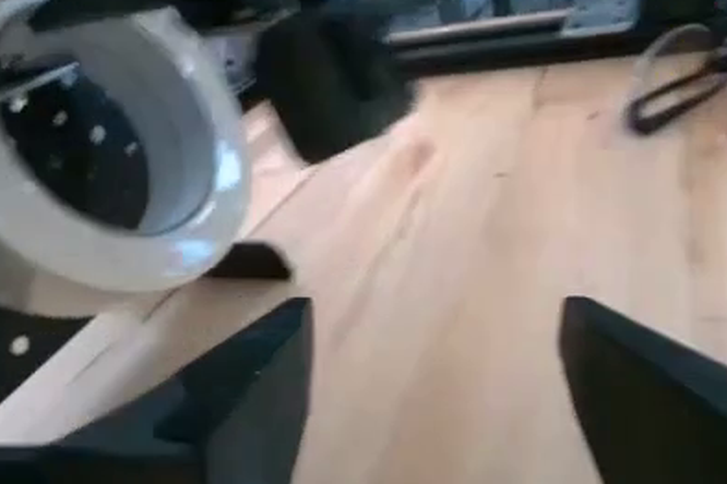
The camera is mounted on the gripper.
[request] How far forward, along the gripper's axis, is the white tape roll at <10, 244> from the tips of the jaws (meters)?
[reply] Approximately 0.045 m.
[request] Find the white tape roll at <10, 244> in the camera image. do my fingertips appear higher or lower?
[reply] In the camera image, the fingertips appear lower than the white tape roll at <10, 244>.
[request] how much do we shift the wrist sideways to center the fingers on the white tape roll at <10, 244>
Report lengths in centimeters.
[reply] 11.0 cm left or so.
